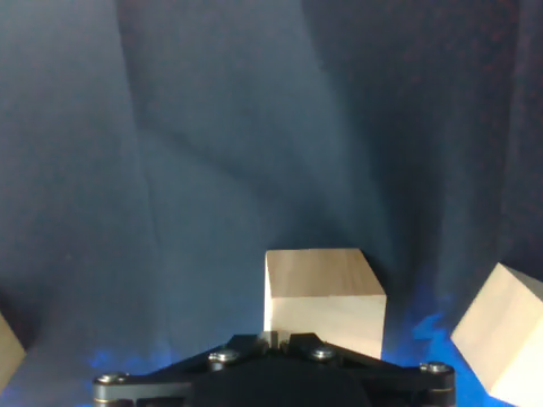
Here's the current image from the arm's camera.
Seen from the camera, pixel column 315, row 224 lies at a depth of 30.7 centimetres.
The direct distance between pixel column 292, row 19 and pixel column 79, row 77 works out to 11.6 centimetres.
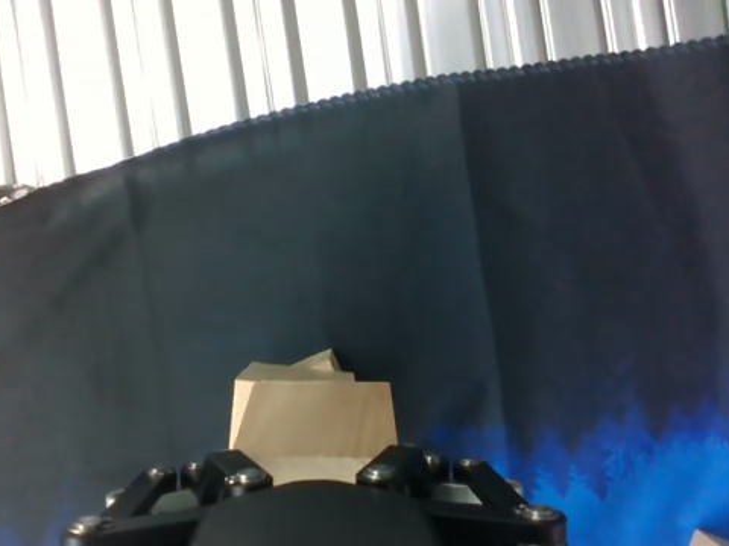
Seen from the camera, pixel column 582, row 464 lies at a depth of 44.8 centimetres.
The direct distance between pixel column 404, row 147 and pixel column 555, row 191 works out to 10.0 centimetres.
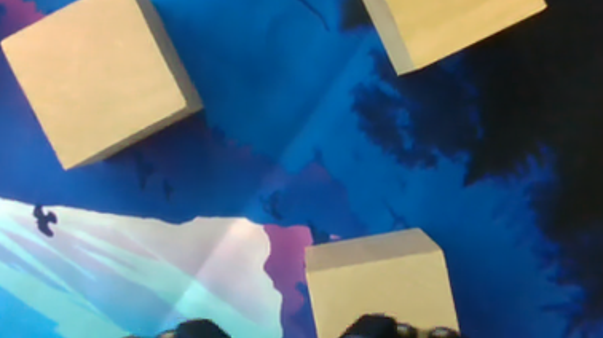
Seen from the camera, pixel column 168, row 267 lies at a depth of 36.1 centimetres.
The direct distance between pixel column 85, row 216 and pixel column 168, row 267 works out to 4.8 centimetres.
